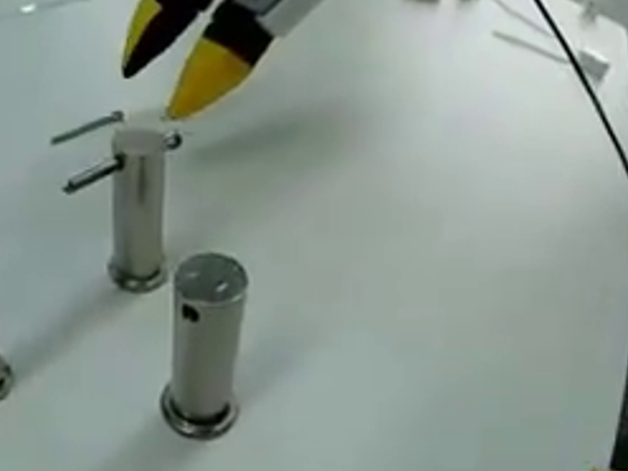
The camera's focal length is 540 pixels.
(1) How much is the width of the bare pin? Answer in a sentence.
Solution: In reality, the bare pin is 0.7 inches wide.
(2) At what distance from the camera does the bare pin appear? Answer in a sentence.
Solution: The bare pin is at a depth of 5.8 inches.
